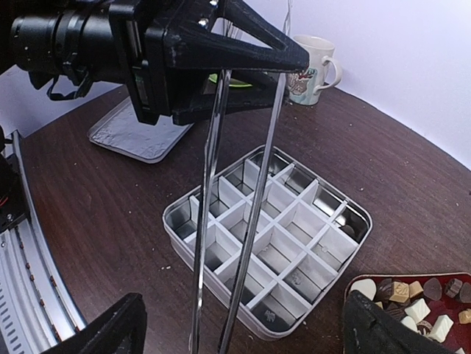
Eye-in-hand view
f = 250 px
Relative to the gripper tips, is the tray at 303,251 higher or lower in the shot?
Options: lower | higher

higher

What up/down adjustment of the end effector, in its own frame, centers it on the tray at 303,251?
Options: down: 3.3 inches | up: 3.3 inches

down: 3.3 inches

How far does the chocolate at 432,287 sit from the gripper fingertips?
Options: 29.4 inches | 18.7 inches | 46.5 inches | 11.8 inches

11.8 inches

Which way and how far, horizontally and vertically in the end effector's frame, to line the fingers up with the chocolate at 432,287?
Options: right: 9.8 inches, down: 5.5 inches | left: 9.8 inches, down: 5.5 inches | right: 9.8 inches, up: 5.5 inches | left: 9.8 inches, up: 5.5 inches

right: 9.8 inches, down: 5.5 inches

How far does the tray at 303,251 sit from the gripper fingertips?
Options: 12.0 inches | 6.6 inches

6.6 inches

